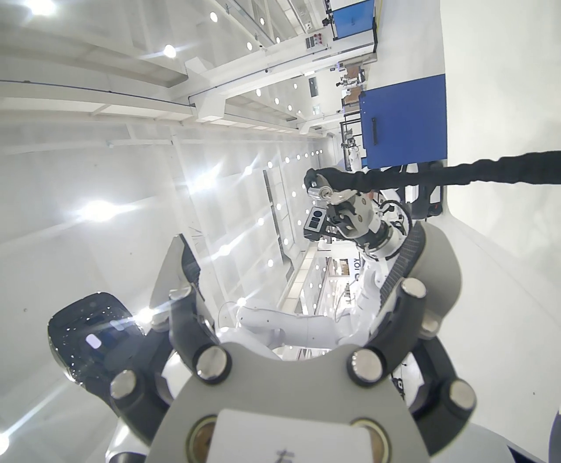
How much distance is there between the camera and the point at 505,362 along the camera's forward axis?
116.0 cm

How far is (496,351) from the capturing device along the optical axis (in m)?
1.252

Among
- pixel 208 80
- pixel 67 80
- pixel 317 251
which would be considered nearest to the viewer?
pixel 67 80

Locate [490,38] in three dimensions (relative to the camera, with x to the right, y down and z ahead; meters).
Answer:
(0.355, -0.311, 0.322)

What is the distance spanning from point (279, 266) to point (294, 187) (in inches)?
118.85

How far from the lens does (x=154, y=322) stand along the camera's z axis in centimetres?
9.0

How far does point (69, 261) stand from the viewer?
271.3 centimetres

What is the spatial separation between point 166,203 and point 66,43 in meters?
2.565

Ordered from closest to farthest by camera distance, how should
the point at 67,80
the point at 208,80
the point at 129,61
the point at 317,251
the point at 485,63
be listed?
1. the point at 485,63
2. the point at 67,80
3. the point at 129,61
4. the point at 208,80
5. the point at 317,251

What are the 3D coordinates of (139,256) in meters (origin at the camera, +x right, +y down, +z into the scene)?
(-2.425, 0.605, 3.503)

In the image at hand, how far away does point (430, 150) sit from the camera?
1.448 metres

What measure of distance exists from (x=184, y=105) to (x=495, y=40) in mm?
4686

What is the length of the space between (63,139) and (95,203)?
37.23 inches

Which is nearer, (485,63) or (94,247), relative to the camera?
(485,63)

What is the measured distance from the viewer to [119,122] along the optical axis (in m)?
3.279

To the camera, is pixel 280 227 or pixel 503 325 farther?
pixel 280 227

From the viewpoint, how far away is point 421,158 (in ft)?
4.881

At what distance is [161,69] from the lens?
364.9cm

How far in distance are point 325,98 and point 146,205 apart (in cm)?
666.1

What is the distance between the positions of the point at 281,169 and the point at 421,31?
5331mm

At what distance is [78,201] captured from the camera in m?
2.809

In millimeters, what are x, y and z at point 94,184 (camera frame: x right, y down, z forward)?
(-2807, -534, 3013)
